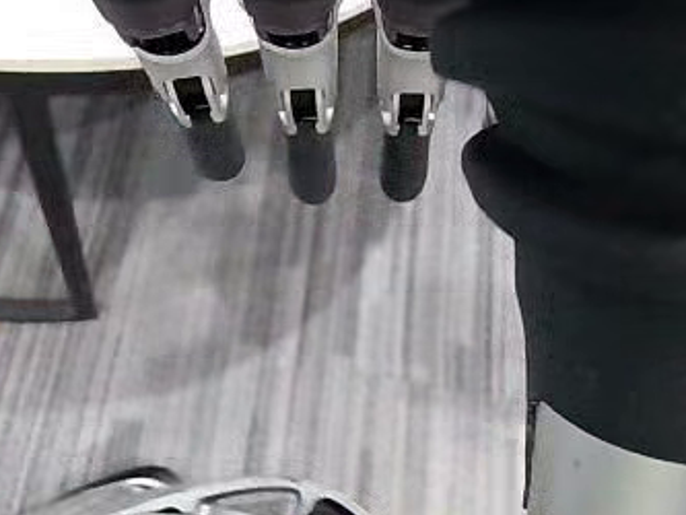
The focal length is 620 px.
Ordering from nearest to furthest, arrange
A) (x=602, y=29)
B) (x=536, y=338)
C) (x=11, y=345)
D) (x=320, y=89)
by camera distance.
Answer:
(x=602, y=29)
(x=536, y=338)
(x=320, y=89)
(x=11, y=345)

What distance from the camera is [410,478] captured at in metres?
0.590

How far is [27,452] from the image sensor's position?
1.765 ft

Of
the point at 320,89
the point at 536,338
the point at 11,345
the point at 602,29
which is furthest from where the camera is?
the point at 11,345

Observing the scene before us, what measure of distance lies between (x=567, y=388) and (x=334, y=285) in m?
0.586

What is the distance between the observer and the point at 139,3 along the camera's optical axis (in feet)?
0.356

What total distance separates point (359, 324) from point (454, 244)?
0.152 m

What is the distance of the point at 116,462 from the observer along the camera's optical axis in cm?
54.7

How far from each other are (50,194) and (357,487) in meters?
0.367

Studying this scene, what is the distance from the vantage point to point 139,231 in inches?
25.10

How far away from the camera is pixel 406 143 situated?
7.37 inches

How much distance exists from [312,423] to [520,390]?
9.08 inches

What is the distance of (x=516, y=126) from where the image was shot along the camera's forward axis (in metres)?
0.067

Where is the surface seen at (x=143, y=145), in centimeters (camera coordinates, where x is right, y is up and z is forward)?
(-20.5, 11.2, 67.4)

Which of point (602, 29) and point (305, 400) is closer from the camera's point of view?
point (602, 29)

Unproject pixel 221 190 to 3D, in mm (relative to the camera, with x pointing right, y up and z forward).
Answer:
(-127, 67, 675)

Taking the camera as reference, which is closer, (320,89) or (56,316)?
(320,89)

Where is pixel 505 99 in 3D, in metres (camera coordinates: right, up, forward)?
(0.017, 0.016, 0.065)

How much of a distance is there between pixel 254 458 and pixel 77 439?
0.156m

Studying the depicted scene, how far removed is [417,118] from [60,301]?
509 millimetres

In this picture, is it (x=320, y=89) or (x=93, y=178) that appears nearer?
(x=320, y=89)

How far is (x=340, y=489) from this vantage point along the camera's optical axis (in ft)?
1.881

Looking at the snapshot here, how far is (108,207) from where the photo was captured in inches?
25.23
